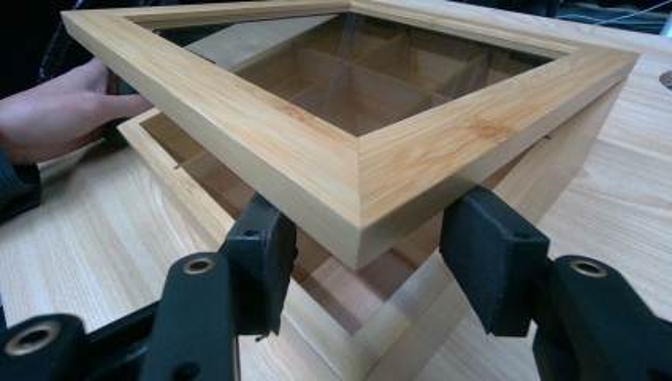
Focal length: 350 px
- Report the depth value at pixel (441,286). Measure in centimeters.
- about 10.5 centimeters
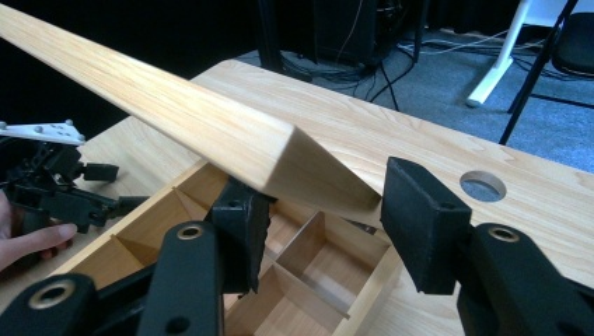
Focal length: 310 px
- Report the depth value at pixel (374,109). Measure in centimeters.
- about 49.1 centimeters
